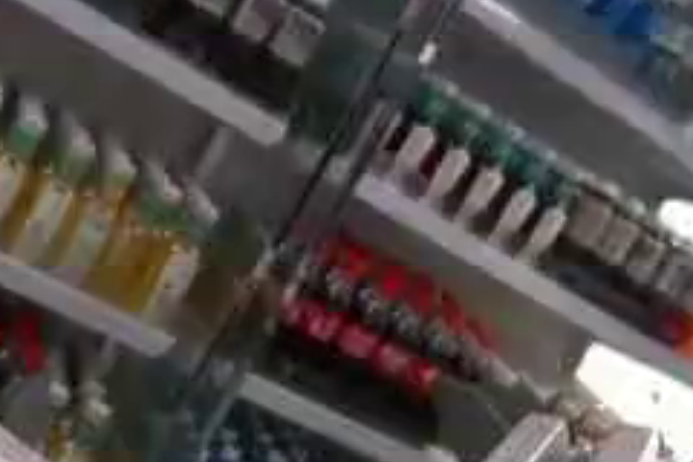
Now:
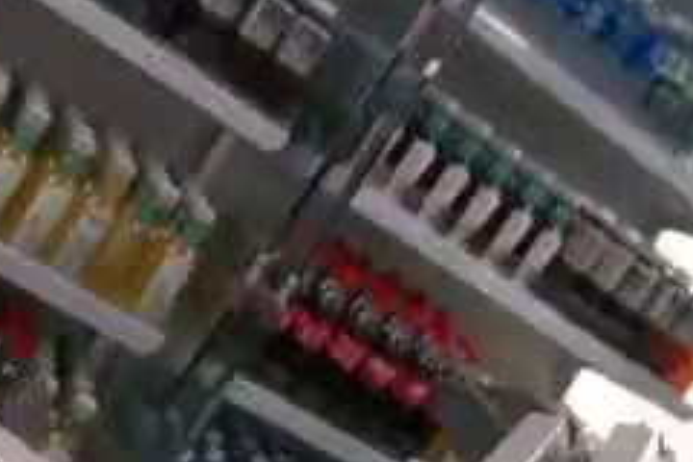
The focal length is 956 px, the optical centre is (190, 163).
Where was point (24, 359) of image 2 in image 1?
[33, 369]
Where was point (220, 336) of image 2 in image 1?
[229, 334]
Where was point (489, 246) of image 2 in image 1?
[494, 227]
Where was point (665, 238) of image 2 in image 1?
[669, 208]
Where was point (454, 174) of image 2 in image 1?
[455, 158]
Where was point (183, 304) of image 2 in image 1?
[190, 305]
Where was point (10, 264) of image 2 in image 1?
[13, 274]
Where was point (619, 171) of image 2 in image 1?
[620, 145]
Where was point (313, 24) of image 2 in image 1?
[305, 14]
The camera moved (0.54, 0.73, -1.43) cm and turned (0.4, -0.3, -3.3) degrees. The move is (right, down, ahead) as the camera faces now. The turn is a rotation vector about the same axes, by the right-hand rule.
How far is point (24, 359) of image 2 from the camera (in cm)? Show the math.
Same point in image 1: (33, 369)
Lens distortion: small
With the camera's turn undone = (33, 369) rotated by (-0.4, 0.3, 3.3) degrees = (26, 367)
Shift in y = 367 - 359 = 8 px, too small to triangulate
Depth ≈ 140.5 cm
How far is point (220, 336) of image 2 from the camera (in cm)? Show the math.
Same point in image 1: (229, 334)
Lens distortion: small
With the camera's turn undone = (229, 334) rotated by (-0.4, 0.3, 3.3) degrees = (224, 343)
Shift in y = 343 - 336 = 7 px, too small to triangulate
Depth ≈ 135.7 cm
